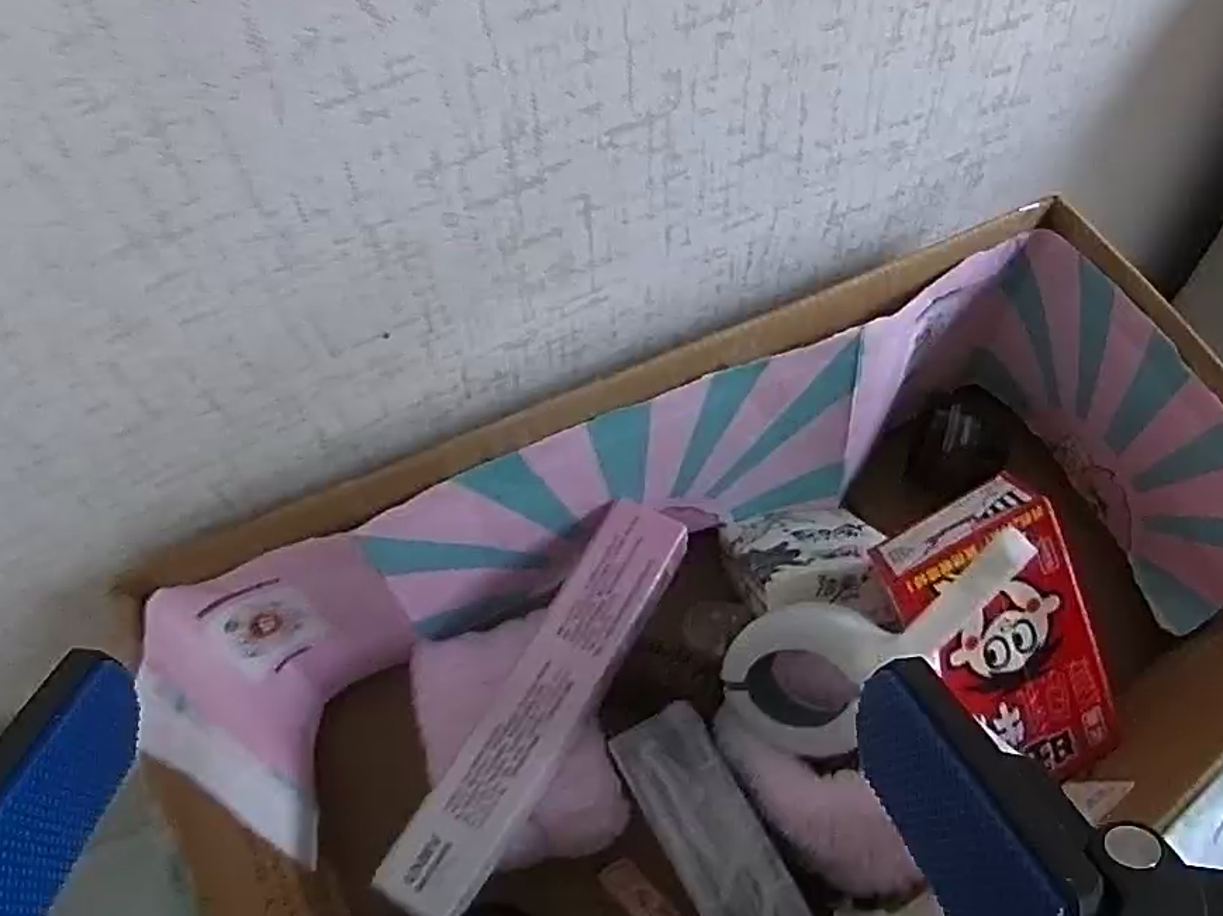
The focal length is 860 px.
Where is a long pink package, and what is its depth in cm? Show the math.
Pixel: (432, 871)
Edge pixels: (501, 690), (572, 736)
Apparent span = √((572 - 501)² + (736 - 690)²) = 85 px
Actual span ≈ 2.1 cm
Depth = focal length · actual span / apparent span = 860 · 2.1 / 85 = 21.2 cm
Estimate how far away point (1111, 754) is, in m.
0.181
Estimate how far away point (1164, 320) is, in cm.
20.2
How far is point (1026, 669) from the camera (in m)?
0.184
